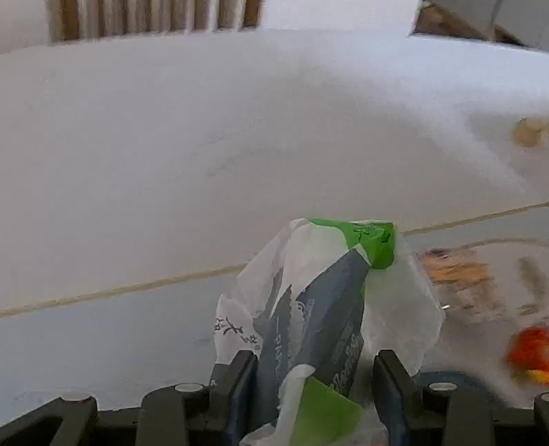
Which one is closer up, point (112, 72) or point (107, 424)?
point (107, 424)
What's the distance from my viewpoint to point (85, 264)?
27.1 cm
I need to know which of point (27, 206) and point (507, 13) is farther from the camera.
point (507, 13)
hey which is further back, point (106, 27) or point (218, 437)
point (106, 27)
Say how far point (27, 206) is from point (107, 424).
24.4 cm
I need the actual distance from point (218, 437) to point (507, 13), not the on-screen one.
285.3 cm
